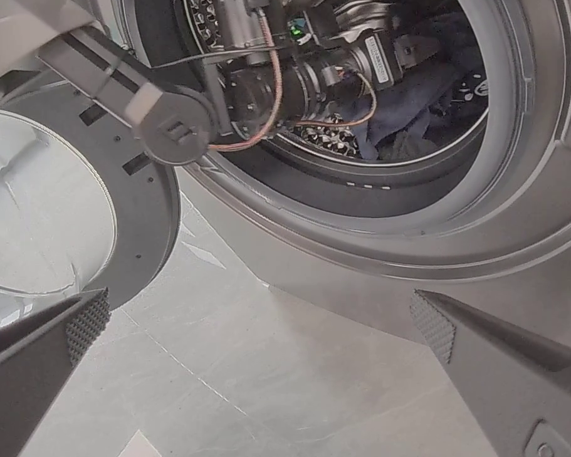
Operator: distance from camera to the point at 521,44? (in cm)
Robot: Somewhere near 10.8 cm.
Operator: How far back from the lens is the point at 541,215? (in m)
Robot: Somewhere near 0.185 m.
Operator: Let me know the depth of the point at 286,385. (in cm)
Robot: 56.2 cm.
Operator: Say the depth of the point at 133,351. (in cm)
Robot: I'd estimate 73.5 cm.
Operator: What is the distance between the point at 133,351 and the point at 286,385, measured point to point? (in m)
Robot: I get 0.394 m.
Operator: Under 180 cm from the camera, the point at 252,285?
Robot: yes
